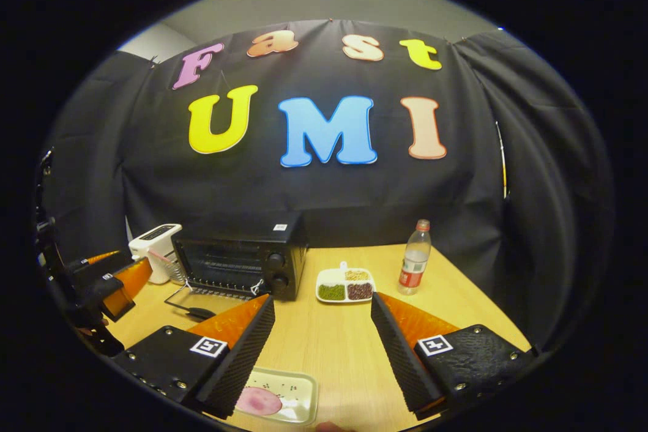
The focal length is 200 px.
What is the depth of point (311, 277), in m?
0.543
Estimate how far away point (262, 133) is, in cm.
57.0
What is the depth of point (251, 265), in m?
0.523
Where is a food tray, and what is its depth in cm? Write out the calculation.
Pixel: (332, 276)
Edges: (316, 282), (374, 282)
Size in the image = 374 - 316 = 58 px
Physical size ≈ 15.2 cm
Depth = focal length × physical size / size in the image = 200 × 15.2 / 58 = 52.4 cm
